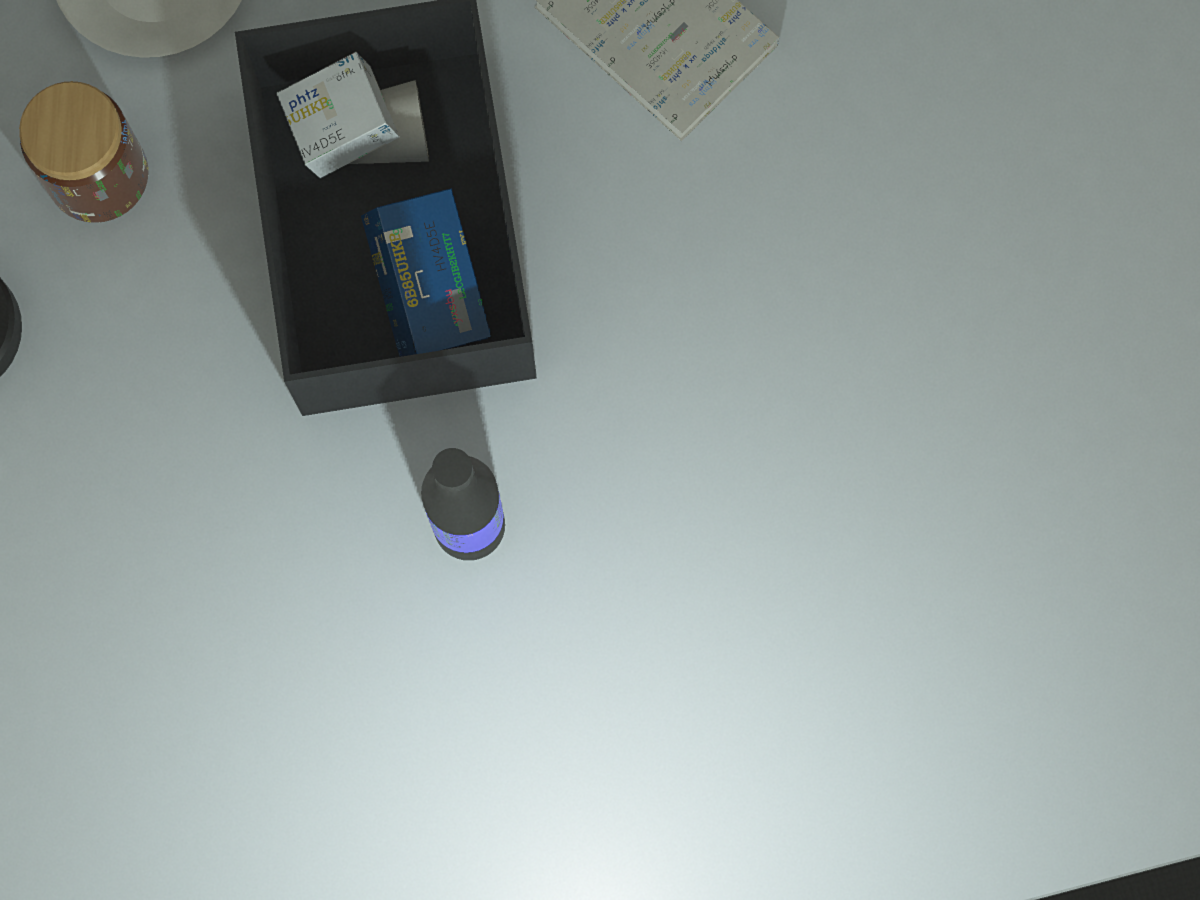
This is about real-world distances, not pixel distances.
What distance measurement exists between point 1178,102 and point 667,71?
443 mm

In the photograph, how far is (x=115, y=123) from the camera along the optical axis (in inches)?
80.15

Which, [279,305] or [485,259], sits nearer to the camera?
[279,305]

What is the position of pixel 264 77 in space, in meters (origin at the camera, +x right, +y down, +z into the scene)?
(-0.288, -0.320, 2.147)

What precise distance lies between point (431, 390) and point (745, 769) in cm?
40.8

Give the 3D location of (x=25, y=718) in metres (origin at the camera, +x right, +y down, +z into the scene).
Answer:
(-0.471, 0.220, 2.054)

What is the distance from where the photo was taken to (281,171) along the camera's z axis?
84.69 inches

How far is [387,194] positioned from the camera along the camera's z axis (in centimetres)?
214.6

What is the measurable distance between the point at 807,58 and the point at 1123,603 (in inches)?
21.31

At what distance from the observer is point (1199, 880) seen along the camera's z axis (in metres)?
2.936

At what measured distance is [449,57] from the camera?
217.2 centimetres

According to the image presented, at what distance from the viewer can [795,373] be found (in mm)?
2114

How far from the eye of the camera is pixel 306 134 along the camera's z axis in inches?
81.12

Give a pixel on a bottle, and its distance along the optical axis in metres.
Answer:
(463, 505), 1.915 metres

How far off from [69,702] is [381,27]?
0.615 m

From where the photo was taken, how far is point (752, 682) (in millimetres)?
2058

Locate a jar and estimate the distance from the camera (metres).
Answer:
(83, 151), 2.031 metres
